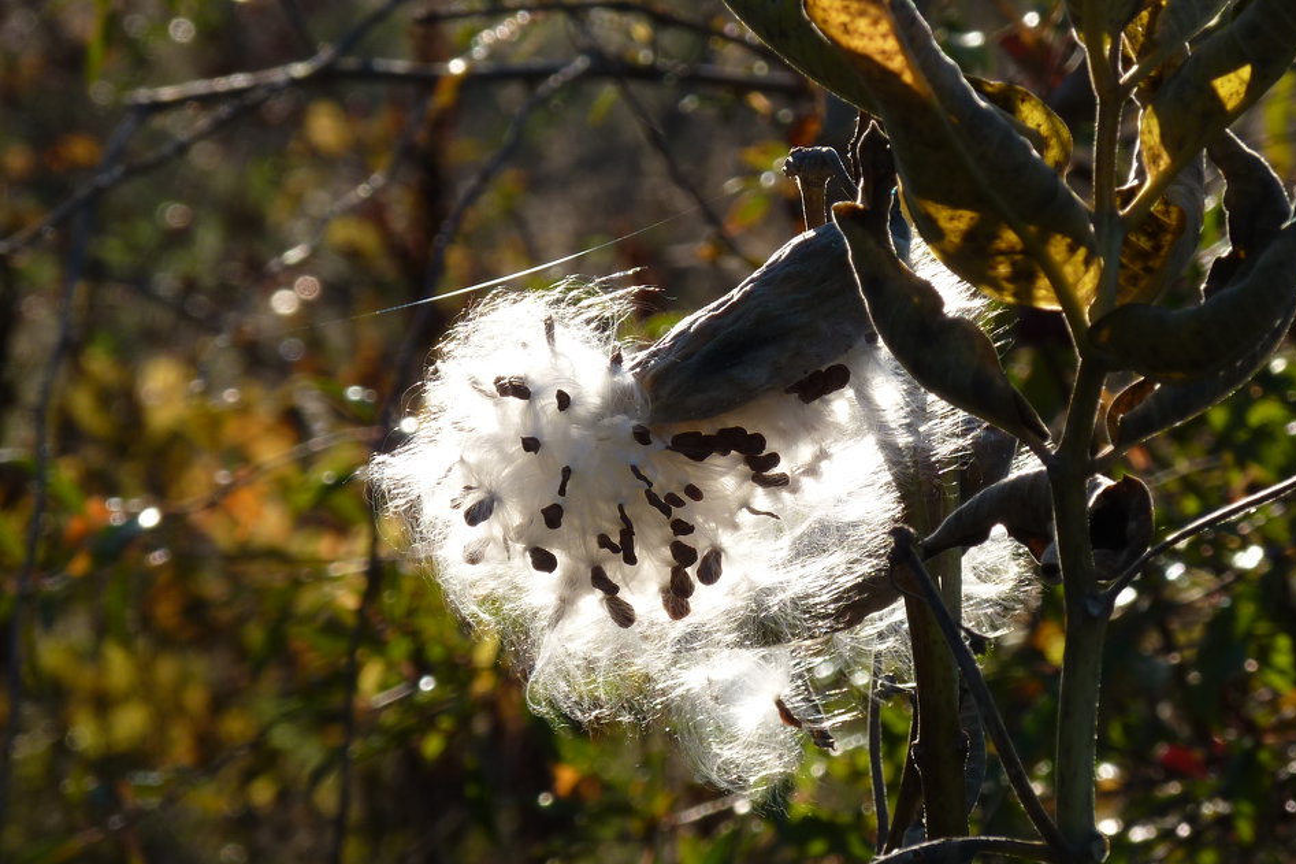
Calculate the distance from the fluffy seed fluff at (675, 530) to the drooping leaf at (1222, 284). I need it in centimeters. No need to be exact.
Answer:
18
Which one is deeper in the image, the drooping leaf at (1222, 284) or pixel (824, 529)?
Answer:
pixel (824, 529)
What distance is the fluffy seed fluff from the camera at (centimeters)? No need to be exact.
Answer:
63
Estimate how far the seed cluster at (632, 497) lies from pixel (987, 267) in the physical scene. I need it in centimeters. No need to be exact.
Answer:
15
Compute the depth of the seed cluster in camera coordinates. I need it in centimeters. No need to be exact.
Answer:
62
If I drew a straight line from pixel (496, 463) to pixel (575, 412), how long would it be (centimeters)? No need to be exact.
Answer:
3
